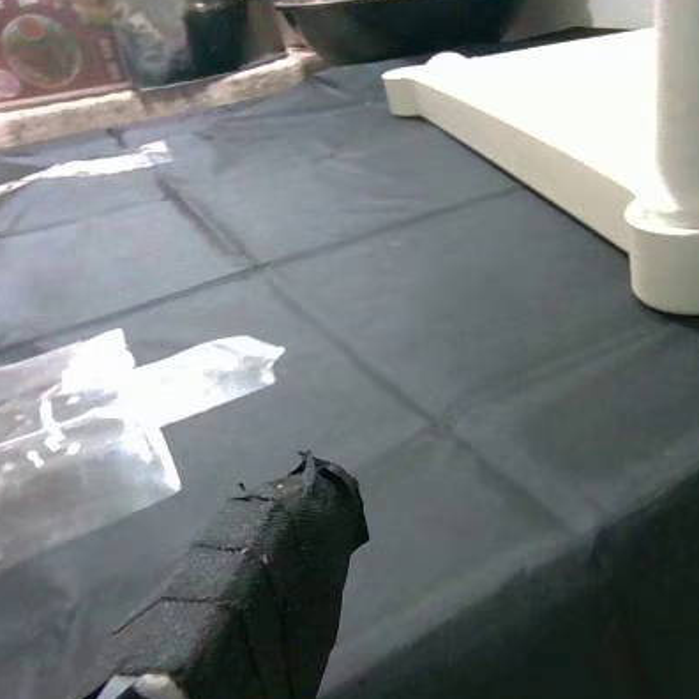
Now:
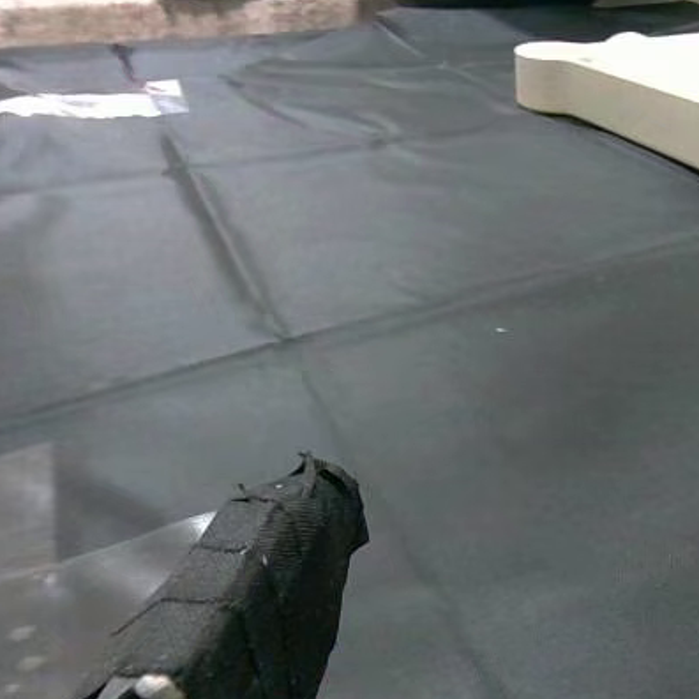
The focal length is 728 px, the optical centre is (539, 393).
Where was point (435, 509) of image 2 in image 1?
[349, 324]
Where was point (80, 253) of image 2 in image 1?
[113, 248]
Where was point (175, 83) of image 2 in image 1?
[162, 143]
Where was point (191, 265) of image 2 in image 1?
[189, 243]
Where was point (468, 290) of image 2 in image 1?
[378, 228]
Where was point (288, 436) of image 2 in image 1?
[261, 308]
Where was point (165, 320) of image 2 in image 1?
[176, 271]
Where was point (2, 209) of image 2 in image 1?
[53, 233]
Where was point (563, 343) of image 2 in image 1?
[438, 245]
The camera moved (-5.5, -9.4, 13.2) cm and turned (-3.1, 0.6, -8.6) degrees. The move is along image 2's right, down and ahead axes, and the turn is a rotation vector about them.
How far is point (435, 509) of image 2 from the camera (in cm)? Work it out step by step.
In image 1: (349, 324)
Lens distortion: small
Corrected for the turn = (349, 324) rotated by (3.1, -0.6, 8.6) degrees = (355, 255)
Parallax in y = 255 - 509 = -254 px
Pixels from centre = 255 - 393 = -138 px
Depth = (focal length * move down - pixels from centre * move ahead) / parallax = (728 * (-9.4) - (-138) * 13.2) / (-254) = (-6843.2 - (-1821.6)) / (-254) = -5021.6 / (-254) = 19.8 cm
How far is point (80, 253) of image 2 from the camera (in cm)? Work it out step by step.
In image 1: (113, 248)
Lens distortion: small
Corrected for the turn = (113, 248) rotated by (3.1, -0.6, 8.6) degrees = (126, 141)
Parallax in y = 141 - 253 = -112 px
Pixels from centre = 141 - 393 = -252 px
Depth = (focal length * move down - pixels from centre * move ahead) / parallax = (728 * (-9.4) - (-252) * 13.2) / (-112) = (-6843.2 - (-3326.4)) / (-112) = -3516.8 / (-112) = 31.4 cm
